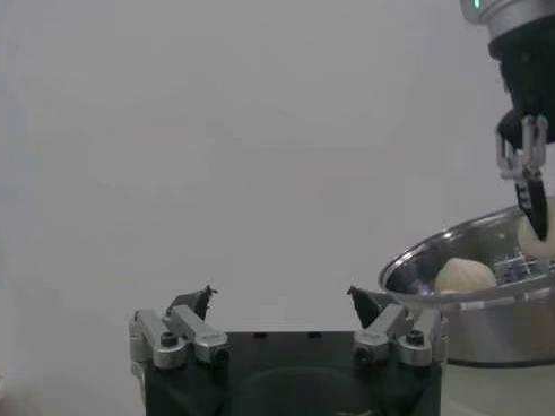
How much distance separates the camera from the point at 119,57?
0.664 meters

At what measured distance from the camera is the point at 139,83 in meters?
0.671

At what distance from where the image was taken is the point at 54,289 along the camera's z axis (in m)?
0.647

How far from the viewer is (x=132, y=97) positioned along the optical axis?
2.193 feet

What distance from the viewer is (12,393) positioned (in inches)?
25.10

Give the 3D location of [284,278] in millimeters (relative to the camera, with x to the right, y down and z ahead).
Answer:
(12, 134, 710)

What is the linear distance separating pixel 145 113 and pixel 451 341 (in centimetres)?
59.7

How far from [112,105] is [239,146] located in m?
0.241

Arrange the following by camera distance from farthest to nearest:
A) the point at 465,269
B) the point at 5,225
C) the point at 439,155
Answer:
the point at 439,155 → the point at 5,225 → the point at 465,269

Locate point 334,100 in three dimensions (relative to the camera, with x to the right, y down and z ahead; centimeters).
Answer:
(10.9, -21.0, 73.1)

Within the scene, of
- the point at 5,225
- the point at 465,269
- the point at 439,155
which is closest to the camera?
the point at 465,269

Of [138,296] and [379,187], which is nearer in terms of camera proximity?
[138,296]

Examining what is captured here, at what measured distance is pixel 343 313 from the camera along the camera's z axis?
0.727 metres

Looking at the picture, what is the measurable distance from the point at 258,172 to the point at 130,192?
0.781 feet

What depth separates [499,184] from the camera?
0.784 metres

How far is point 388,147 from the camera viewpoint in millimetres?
748

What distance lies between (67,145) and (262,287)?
1.449 ft

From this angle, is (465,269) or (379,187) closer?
(465,269)

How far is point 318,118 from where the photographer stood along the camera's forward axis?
72.5 centimetres

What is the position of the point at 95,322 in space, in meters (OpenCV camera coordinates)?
(-0.331, 0.208, 0.658)

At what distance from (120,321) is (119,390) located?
12.7cm

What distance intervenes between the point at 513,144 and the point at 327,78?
0.457m

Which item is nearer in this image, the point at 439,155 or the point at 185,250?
the point at 185,250
